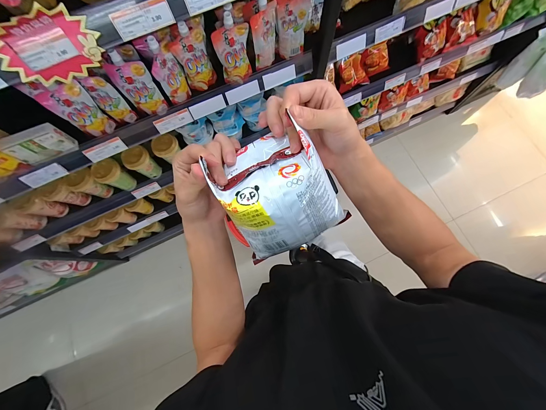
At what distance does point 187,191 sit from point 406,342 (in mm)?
259

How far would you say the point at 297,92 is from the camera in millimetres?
243

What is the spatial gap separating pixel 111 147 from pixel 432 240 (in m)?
0.724

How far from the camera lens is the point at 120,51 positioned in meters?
0.506

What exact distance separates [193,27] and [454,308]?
0.675 metres

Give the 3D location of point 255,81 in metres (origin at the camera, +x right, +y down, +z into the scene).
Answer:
(-0.048, -0.332, 0.636)

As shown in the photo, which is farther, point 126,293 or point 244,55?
point 126,293

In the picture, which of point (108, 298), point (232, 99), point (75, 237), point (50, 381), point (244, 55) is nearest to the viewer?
point (244, 55)

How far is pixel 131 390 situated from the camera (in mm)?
1465

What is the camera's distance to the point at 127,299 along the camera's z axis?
1.538 meters

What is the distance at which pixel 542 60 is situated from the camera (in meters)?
1.079

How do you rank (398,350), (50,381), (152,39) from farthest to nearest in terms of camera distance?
(50,381) → (152,39) → (398,350)

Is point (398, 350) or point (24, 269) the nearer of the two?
point (398, 350)

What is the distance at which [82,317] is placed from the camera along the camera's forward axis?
129.0cm

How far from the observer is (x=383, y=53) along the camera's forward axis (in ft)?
2.858

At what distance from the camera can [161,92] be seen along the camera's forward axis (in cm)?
56.7

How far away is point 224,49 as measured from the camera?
54.1cm

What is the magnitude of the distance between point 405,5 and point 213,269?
0.828 metres

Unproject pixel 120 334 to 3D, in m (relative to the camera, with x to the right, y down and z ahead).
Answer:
(-0.949, 0.802, 1.467)

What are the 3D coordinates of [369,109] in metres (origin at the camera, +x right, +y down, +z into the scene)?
(0.447, -0.444, 1.094)

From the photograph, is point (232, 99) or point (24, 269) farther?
point (24, 269)

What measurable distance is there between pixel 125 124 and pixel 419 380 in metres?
0.742

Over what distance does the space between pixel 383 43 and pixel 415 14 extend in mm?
199
